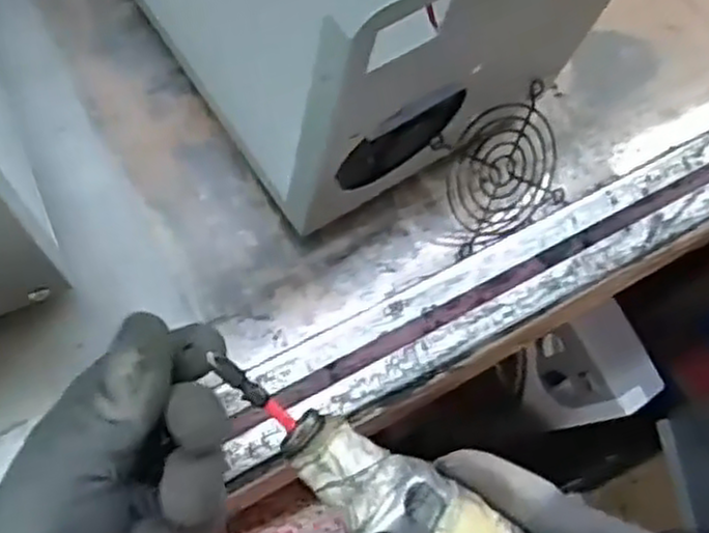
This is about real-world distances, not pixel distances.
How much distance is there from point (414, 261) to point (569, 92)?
138mm

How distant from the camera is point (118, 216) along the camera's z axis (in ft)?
1.197

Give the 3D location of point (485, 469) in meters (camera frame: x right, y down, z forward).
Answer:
(0.043, 0.069, 0.271)

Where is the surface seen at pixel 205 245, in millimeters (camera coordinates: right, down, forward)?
(-73, -10, 373)

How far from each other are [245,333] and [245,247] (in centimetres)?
4.3

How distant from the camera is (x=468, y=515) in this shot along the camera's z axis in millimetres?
256

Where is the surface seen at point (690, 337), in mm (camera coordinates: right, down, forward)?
(335, 71, 822)

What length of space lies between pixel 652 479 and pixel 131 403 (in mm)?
698

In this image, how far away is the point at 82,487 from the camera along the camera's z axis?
25.1 centimetres

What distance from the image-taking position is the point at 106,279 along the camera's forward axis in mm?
352

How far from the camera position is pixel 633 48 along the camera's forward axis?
45.6 centimetres

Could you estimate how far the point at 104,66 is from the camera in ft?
1.297

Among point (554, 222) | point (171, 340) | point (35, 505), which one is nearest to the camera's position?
point (35, 505)

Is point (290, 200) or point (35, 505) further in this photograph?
point (290, 200)

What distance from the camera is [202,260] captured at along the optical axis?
37.0 cm

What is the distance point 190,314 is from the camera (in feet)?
1.174

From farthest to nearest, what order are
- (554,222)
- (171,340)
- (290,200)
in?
1. (554,222)
2. (290,200)
3. (171,340)

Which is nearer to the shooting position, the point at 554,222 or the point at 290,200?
the point at 290,200

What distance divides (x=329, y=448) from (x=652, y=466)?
663 millimetres

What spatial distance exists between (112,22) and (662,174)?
0.984 ft

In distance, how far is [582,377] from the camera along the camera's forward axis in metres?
0.678

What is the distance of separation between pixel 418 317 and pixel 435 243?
4.1cm
